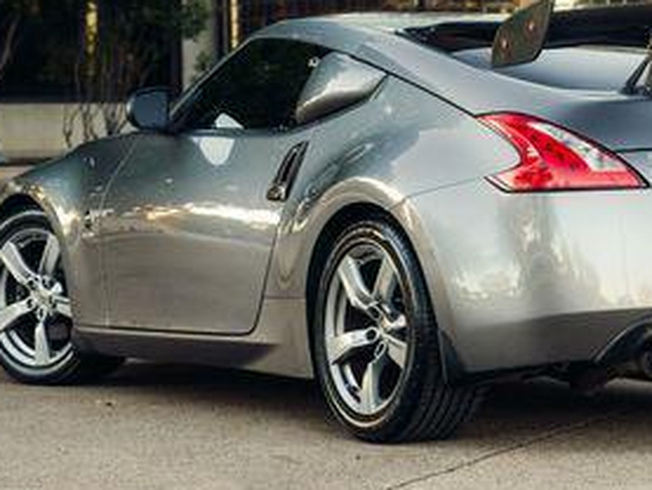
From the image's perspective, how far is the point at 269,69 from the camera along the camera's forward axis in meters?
8.40

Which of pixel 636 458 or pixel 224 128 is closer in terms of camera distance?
pixel 636 458

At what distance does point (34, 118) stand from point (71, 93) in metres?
0.67

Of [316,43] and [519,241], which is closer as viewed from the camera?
[519,241]

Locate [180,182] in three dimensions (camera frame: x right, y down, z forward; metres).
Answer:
(-0.55, -0.23, 8.43)

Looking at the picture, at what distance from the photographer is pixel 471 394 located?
725 centimetres

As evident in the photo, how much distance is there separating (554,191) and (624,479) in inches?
36.5

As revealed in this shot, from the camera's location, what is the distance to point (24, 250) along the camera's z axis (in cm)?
941

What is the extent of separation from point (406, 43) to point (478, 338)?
1.28 meters

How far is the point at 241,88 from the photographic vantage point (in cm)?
850

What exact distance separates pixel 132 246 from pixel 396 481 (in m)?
2.24

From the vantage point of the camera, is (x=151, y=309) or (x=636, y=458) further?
(x=151, y=309)

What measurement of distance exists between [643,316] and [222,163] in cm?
201

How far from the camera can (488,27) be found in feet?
26.3

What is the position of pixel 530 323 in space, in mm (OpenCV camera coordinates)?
(636, 246, 6926)

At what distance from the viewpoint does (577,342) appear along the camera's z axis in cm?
693

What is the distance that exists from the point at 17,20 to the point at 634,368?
74.4ft

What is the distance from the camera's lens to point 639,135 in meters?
7.03

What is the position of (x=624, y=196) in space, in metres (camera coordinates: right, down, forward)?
(0.93, -0.15, 6.93)

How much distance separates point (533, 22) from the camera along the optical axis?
696 cm

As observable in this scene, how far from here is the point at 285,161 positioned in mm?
7895
